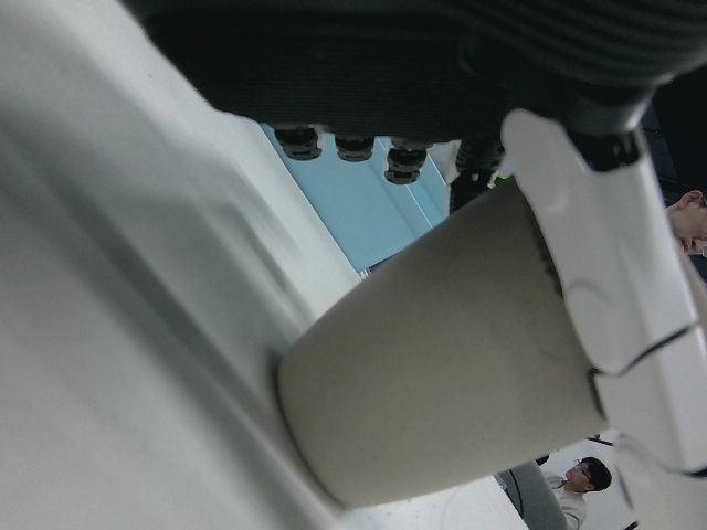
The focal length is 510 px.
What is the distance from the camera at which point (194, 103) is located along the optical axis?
276mm

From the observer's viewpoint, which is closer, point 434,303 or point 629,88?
point 629,88

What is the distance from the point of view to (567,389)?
0.357 ft

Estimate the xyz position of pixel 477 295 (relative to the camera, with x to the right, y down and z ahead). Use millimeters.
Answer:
(27, 7, 112)

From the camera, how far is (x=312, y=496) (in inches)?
5.44

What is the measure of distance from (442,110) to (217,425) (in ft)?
0.270

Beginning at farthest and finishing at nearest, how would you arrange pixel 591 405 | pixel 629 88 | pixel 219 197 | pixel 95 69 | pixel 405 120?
pixel 219 197 > pixel 95 69 > pixel 591 405 > pixel 405 120 > pixel 629 88

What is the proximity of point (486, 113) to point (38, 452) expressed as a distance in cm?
8.4

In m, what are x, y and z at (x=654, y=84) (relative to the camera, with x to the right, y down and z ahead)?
(0.037, -0.022, 0.064)

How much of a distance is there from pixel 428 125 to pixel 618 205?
0.033 meters

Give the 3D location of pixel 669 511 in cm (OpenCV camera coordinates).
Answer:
(5.4, 4.3, 8.8)

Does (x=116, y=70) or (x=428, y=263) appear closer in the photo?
(x=428, y=263)

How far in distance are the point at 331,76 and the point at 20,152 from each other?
0.226 ft

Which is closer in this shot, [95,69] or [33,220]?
[33,220]

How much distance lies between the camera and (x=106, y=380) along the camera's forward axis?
9.0cm

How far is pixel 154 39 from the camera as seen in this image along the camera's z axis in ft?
0.250

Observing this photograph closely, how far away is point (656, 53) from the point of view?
0.059 metres

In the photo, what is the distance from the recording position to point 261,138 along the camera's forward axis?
43.3cm

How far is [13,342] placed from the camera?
0.250 ft

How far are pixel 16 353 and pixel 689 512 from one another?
0.111 m

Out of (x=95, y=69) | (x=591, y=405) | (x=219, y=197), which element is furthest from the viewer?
(x=219, y=197)

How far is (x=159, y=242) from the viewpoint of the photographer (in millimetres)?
140

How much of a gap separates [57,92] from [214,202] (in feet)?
0.257
